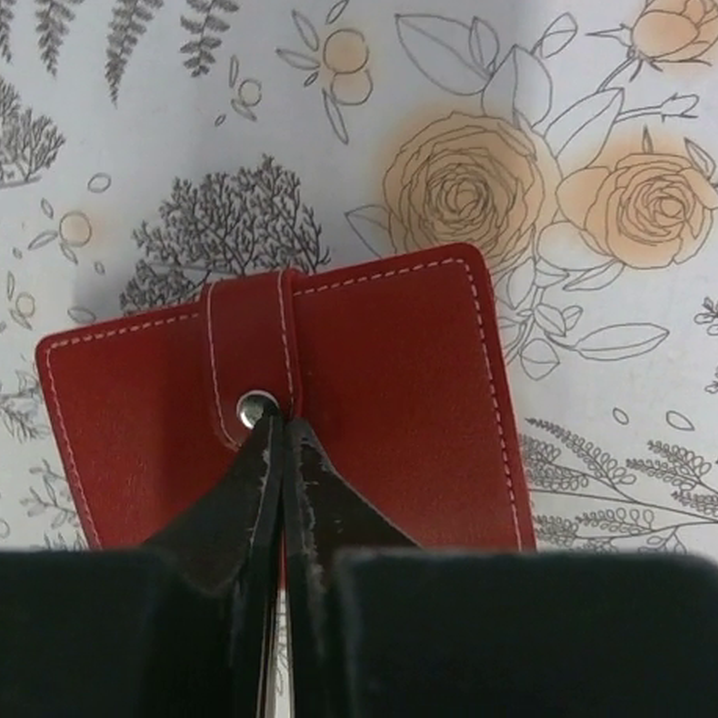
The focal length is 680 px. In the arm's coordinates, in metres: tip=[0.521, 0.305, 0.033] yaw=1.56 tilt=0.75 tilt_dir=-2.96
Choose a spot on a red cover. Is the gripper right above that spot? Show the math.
Red cover: pixel (366, 340)
Where the gripper would land: (303, 405)
Gap right in the picture ~ 0.018 m
Gap up in the picture ~ 0.020 m
Picture right, in the arm's axes = (cos(yaw), sin(yaw)) = (cos(1.56), sin(1.56)) = (0.011, 1.000)
Picture up, in the arm's axes = (-sin(yaw), cos(yaw)) = (-1.000, 0.011)
Move = gap right * picture right + gap up * picture up = 0.018 * (0.011, 1.000) + 0.020 * (-1.000, 0.011) = (-0.020, 0.018) m
New position = tip + move = (0.521, 0.305) + (-0.020, 0.018) = (0.501, 0.323) m
Length of the move = sqrt((-0.020)**2 + 0.018**2) = 0.027 m
Lined up (within 0.02 m)? 0.027 >= 0.02, so no
